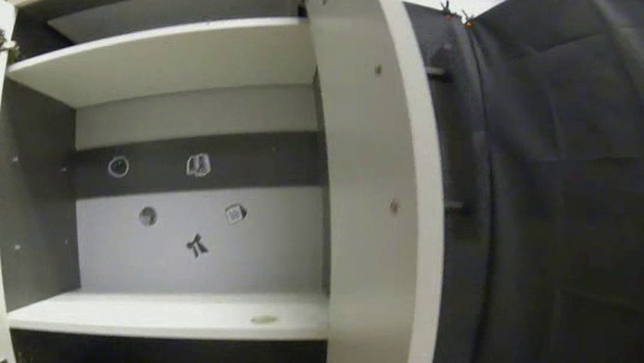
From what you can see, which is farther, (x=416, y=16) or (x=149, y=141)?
(x=416, y=16)

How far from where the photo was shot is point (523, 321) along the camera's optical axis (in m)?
0.96

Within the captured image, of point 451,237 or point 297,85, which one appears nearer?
point 297,85

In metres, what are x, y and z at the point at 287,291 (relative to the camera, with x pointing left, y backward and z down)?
(0.057, -0.653, 0.219)

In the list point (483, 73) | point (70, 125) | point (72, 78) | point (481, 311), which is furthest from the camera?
point (483, 73)

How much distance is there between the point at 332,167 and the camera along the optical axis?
16.89 inches

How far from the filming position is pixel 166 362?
627mm

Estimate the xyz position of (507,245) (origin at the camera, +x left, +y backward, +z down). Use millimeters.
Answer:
(-586, -1086, 176)

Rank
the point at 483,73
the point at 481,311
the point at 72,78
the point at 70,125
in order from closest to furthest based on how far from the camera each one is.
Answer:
the point at 72,78
the point at 70,125
the point at 481,311
the point at 483,73

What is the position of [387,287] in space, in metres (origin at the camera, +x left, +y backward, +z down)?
(-0.045, -0.239, 0.074)

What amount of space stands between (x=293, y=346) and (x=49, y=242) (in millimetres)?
507

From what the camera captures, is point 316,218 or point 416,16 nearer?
point 316,218

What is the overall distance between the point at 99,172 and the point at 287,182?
14.37 inches

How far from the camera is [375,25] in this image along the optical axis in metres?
0.23

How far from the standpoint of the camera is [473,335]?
43.41 inches

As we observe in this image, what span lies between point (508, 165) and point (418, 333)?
110.2 centimetres

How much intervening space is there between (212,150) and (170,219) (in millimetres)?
164

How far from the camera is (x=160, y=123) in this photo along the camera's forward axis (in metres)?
0.69

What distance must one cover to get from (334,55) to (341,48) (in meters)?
0.04

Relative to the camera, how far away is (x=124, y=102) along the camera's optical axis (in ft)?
2.25

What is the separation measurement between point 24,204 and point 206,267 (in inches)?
13.68

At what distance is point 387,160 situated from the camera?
0.24 meters

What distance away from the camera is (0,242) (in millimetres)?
404
